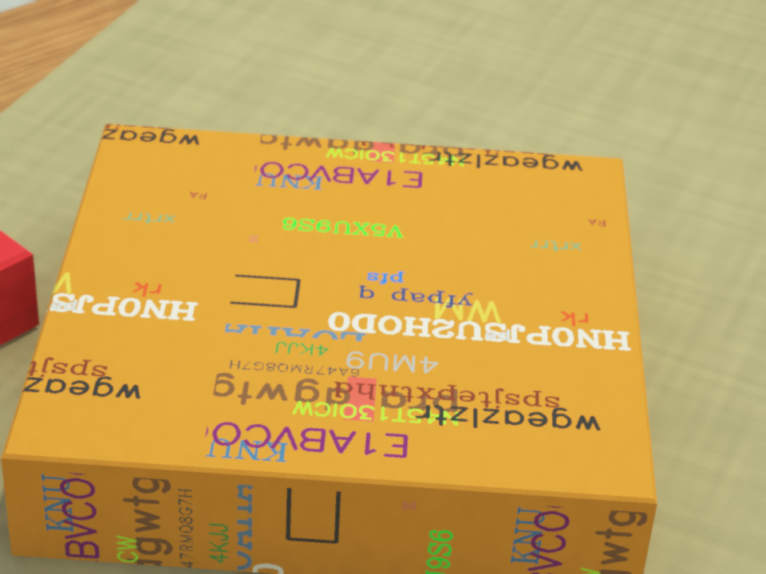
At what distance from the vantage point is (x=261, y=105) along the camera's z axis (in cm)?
57.7

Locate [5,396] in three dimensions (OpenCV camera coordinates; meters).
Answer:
(-0.096, 0.028, 0.463)

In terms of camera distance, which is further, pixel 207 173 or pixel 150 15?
pixel 150 15

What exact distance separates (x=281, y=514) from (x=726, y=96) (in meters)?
0.259

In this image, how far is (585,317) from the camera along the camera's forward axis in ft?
1.469

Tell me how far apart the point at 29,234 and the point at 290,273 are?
99 mm

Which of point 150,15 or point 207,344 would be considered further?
point 150,15

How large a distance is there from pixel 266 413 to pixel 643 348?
0.124 m

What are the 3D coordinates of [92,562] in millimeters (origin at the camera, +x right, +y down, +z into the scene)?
(-67, 64, 419)

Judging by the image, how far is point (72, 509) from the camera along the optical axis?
0.408 metres

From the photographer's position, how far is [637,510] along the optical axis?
40.0 cm

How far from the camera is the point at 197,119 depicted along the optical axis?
569 mm

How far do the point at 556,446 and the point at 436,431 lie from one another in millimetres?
27

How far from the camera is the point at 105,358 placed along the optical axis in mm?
427

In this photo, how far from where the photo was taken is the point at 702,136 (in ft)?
1.887

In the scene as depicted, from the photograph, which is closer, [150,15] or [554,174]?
[554,174]

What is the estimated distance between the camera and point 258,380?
423mm
